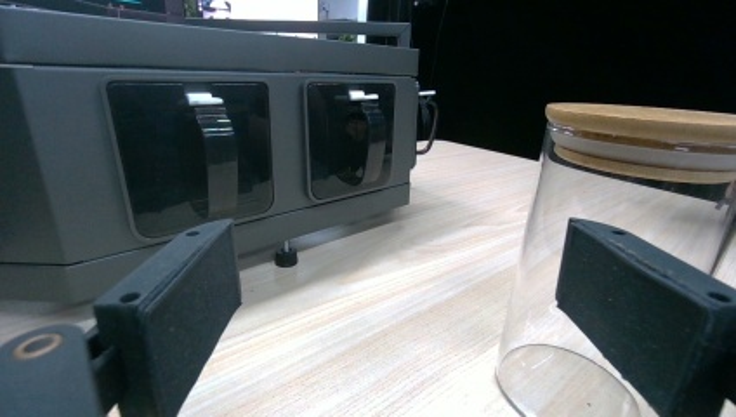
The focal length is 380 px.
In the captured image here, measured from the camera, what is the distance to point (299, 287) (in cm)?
25.0

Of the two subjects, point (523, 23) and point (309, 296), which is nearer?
point (309, 296)

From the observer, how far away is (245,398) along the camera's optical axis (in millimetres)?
163

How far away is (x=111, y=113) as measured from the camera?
6.87 inches

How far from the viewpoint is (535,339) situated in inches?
5.81

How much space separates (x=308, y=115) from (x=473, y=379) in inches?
7.09

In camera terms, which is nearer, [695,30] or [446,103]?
[695,30]

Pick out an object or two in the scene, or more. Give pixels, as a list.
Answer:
- jar (551,277)

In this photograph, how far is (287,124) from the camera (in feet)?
0.79

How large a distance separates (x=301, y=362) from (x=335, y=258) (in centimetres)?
11.6

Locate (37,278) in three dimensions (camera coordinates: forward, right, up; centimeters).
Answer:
(18.4, -16.3, -3.4)

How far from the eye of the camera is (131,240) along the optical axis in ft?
0.65

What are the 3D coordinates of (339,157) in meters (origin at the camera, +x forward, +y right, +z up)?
(0.269, -0.020, 0.037)

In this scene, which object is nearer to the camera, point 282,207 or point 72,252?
point 72,252

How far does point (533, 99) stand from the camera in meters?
1.24

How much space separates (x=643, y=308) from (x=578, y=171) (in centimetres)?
6.7

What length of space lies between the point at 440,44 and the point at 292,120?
54.61 inches

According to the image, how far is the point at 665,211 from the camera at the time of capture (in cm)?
11.4
